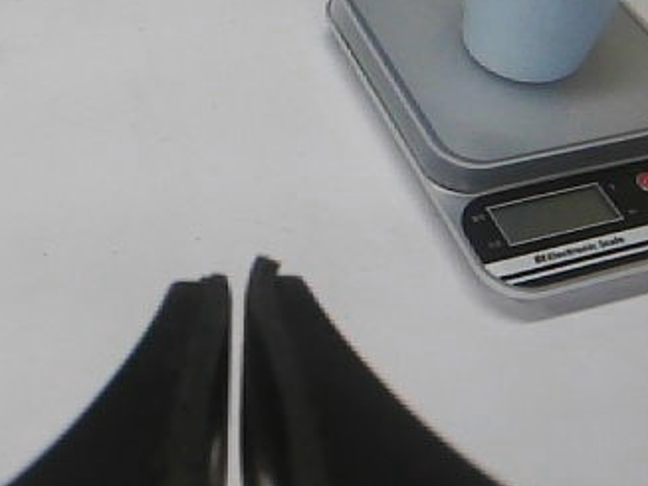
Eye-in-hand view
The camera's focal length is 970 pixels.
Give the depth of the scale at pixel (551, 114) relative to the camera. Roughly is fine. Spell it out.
seventeen inches
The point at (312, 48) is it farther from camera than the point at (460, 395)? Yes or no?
yes
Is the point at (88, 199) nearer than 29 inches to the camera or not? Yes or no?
yes
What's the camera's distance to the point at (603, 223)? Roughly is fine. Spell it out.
seventeen inches
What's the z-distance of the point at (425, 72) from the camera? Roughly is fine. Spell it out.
eighteen inches
